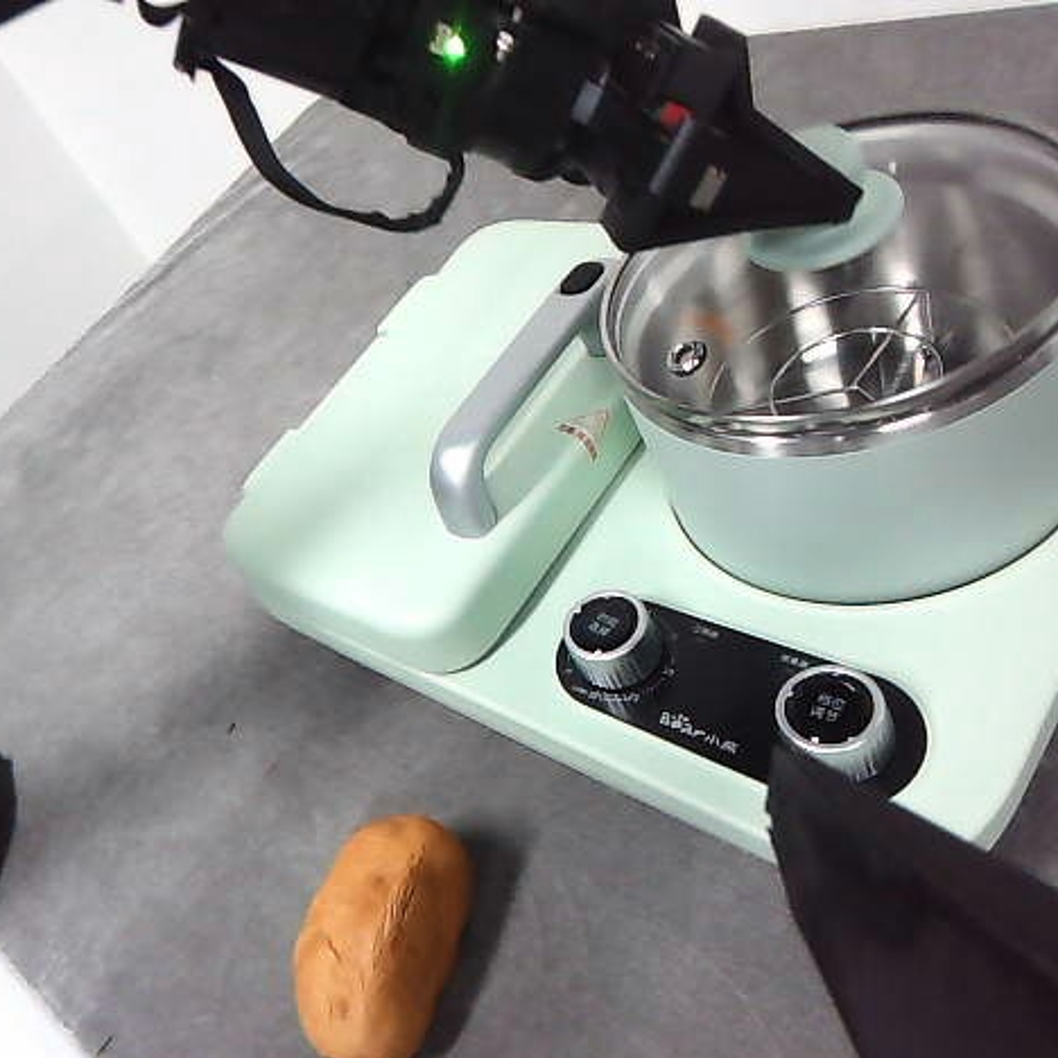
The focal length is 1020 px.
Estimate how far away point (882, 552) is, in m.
0.34
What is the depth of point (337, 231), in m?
0.86
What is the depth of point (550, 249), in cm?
53.2
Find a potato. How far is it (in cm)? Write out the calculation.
Position in the image: (383, 925)
Opposite edges: (309, 914), (453, 966)
Apparent span = √((453 − 309)² + (966 − 914)²) = 153 px
True span ≈ 5.9 cm
Depth = focal length × true span ÷ apparent span = 1020 × 5.9 ÷ 153 = 39.3 cm
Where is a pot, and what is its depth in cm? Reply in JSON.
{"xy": [864, 428], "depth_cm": 30.4}
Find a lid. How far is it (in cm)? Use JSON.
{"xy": [337, 541], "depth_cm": 46.3}
